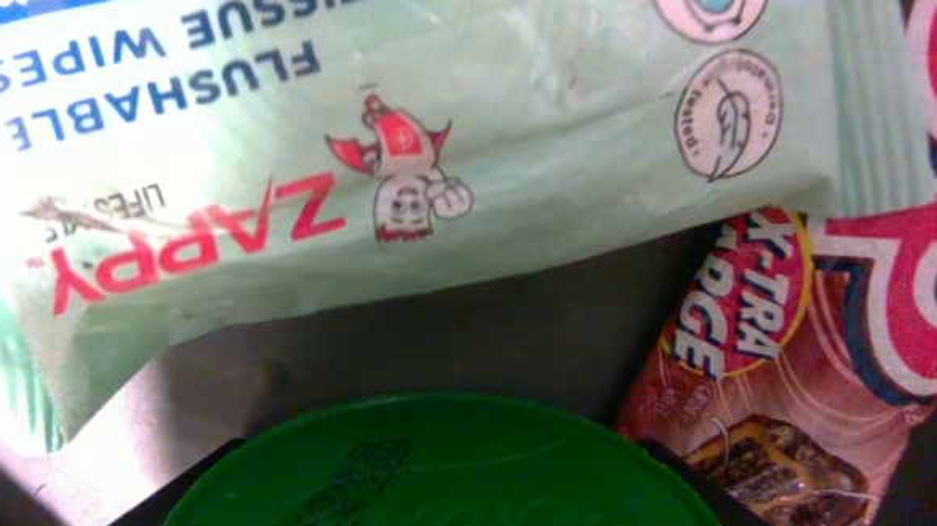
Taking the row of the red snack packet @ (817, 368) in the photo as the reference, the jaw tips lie below it.
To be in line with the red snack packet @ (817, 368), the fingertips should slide 6 cm right.
